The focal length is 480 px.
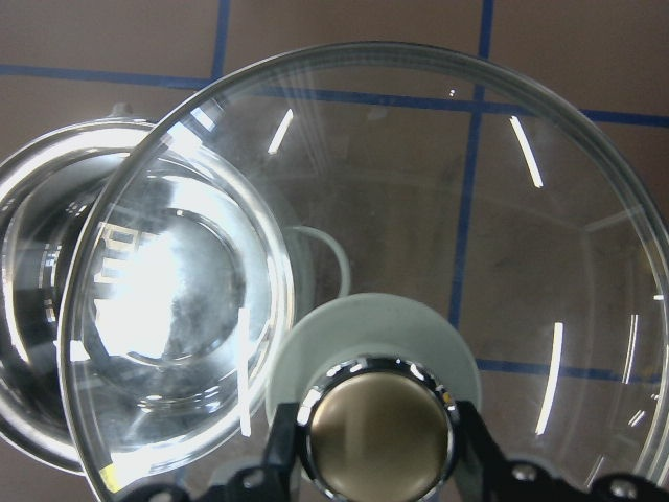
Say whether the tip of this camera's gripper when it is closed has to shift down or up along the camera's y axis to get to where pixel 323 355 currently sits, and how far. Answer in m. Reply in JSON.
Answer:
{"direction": "up", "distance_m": 0.026}

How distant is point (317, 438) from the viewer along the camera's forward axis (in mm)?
132

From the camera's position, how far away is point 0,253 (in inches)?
13.24

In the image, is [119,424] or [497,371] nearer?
[119,424]

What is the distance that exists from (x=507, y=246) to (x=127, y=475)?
1.092ft

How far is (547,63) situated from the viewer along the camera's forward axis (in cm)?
44.3

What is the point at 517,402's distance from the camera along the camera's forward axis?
0.442 m

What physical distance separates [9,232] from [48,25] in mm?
233

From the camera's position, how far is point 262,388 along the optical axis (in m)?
0.281

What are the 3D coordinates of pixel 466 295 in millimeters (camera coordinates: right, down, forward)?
(109, 41, 420)

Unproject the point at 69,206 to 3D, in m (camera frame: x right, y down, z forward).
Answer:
(-0.203, -0.031, 0.361)

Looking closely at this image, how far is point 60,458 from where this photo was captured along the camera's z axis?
329mm

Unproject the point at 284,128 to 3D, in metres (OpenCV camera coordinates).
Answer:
(-0.025, -0.054, 0.218)

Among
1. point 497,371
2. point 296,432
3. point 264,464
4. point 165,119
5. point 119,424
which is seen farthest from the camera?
point 497,371

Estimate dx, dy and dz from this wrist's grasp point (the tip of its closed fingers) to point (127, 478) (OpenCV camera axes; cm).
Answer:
(-9.9, 3.5, 3.9)

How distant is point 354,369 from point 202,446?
0.451 ft

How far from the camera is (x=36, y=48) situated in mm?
450

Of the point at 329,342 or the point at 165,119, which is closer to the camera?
the point at 329,342

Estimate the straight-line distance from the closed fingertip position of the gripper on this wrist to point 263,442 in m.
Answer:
0.127

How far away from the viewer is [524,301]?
1.420 ft

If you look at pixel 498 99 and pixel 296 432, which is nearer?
pixel 296 432

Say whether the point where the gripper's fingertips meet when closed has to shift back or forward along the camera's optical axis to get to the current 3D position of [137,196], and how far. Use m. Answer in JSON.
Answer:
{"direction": "forward", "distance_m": 0.035}

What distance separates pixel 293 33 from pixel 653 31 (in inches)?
13.09

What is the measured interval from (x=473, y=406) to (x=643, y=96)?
421mm

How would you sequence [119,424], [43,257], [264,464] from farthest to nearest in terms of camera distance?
[43,257] > [119,424] > [264,464]

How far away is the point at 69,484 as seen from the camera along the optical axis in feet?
1.509
